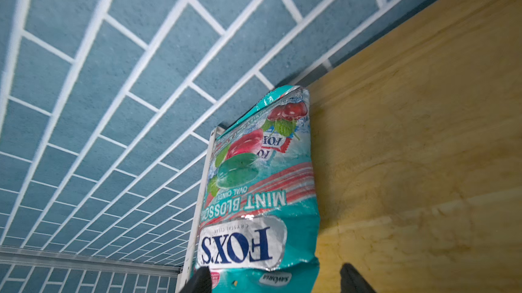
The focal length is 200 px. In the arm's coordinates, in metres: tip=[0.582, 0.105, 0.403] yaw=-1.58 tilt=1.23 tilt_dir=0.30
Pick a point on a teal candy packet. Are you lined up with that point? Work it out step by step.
Teal candy packet: pixel (259, 214)
Spot straight below the gripper: (309, 284)
Offset right in the image ≈ -0.028 m
Offset up in the image ≈ 0.042 m
Image right, in the arm's axes = (cos(yaw), sin(yaw)) = (cos(-1.58), sin(-1.58)) = (-0.009, -1.000)
Image up, in the arm's axes = (-sin(yaw), cos(yaw)) = (1.000, -0.009)
Move = offset right × image right + offset up × image up = -0.028 × (-0.009, -1.000) + 0.042 × (1.000, -0.009) = (0.042, 0.028) m
Target = tip + move = (0.582, 0.105) + (0.042, 0.028) = (0.624, 0.133) m
Length of the move = √(0.042² + 0.028²) = 0.050 m
Lined up (within 0.02 m)? 0.050 ≥ 0.02, so no
